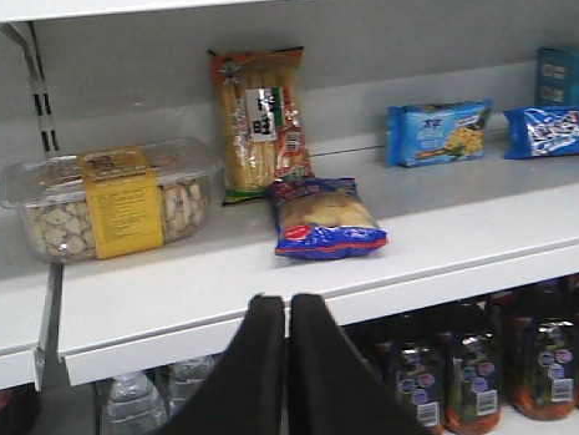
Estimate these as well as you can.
**Question:** Tell me the distance from the camera to point column 354, row 31. (Unit: cm) Round it.
**Answer:** 90

**Question:** Please give distance of point column 354, row 31 from point column 260, row 112. (Unit: cm) Round it.
**Answer:** 21

**Question:** Distance to point column 260, row 112 exceeds distance to point column 79, row 369 by how much in cm? Round it.
**Answer:** 28

**Question:** How much distance separates the camera from point column 528, row 192 in cm? Round it.
**Answer:** 78

**Question:** What is the depth value of point column 290, row 205 in cm? Round it.
**Answer:** 73

